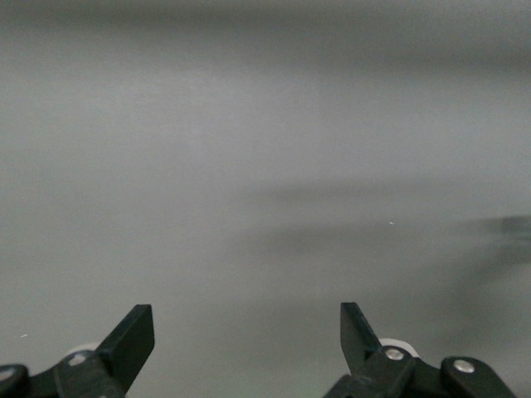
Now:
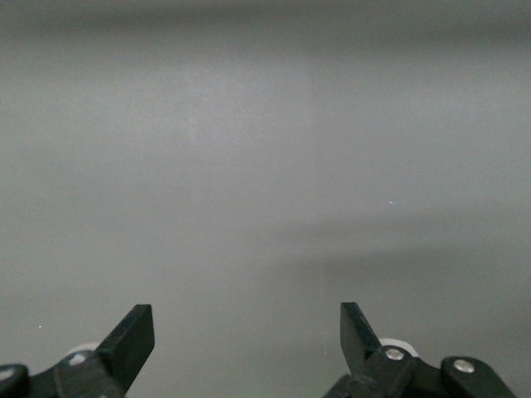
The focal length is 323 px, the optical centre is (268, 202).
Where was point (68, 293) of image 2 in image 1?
[56, 301]
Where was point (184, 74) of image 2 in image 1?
[188, 80]
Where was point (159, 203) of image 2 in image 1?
[156, 214]
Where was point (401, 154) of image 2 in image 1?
[405, 177]
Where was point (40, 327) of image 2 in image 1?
[25, 334]
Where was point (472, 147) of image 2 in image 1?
[473, 173]
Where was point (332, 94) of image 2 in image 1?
[342, 112]
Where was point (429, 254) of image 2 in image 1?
[422, 273]
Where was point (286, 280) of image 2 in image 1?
[283, 294]
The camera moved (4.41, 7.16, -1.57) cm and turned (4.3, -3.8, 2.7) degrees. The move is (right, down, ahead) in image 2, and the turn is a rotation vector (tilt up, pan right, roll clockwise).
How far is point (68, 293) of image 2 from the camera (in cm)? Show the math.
Match in image 1: (56, 301)
Lens distortion: small
With the camera's turn undone = (56, 301) rotated by (-4.3, 3.8, -2.7) degrees = (86, 333)
Parallax in y = 333 - 293 = 40 px
Pixels from centre = 333 - 202 = 131 px
Depth = (focal length * move down - pixels from centre * move ahead) / parallax = (323 * 7.16 - 131 * (-1.57)) / 40 = (2312.68 - (-205.67)) / 40 = 2518.35 / 40 = 63.0 cm
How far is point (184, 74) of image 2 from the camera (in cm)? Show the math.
Match in image 1: (188, 80)
Lens distortion: small
With the camera's turn undone = (188, 80) rotated by (-4.3, 3.8, -2.7) degrees = (207, 112)
Parallax in y = 112 - 74 = 38 px
Pixels from centre = 112 - 202 = -90 px
Depth = (focal length * move down - pixels from centre * move ahead) / parallax = (323 * 7.16 - (-90) * (-1.57)) / 38 = (2312.68 - 141.3) / 38 = 2171.38 / 38 = 57.1 cm
